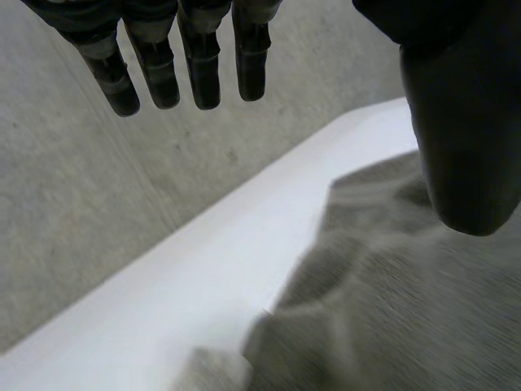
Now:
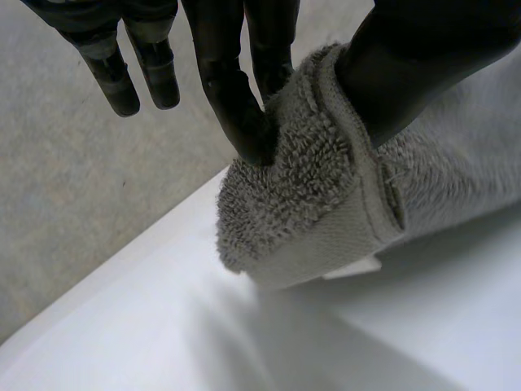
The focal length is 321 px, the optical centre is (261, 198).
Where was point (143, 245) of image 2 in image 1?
[65, 327]
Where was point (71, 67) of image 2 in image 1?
[4, 128]
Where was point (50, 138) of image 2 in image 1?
out of view
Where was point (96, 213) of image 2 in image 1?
[15, 286]
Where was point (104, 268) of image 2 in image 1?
[14, 353]
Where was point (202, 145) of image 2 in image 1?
[146, 212]
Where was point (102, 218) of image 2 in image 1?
[21, 292]
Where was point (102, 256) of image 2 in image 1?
[15, 336]
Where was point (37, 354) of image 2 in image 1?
out of view
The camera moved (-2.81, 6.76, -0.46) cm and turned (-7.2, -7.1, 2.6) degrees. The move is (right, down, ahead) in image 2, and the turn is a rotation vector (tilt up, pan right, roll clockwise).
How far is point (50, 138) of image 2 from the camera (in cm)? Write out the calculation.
Same point in image 1: out of view, so can't triangulate
Depth by eye ≈ 56.4 cm
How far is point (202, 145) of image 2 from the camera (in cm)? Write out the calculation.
Same point in image 1: (146, 212)
Lens distortion: small
Without the rotation = (146, 212) rotated by (7.2, 7.1, -2.6) degrees = (189, 176)
Shift in y = 176 - 145 = 31 px
Pixels from centre = 176 - 198 = -22 px
Depth = (focal length · move down - pixels from centre · move ahead) / shift = (321 · 6.76 - (-22) · (-0.46)) / 31 = (2169.96 - 10.12) / 31 = 2159.84 / 31 = 69.7 cm
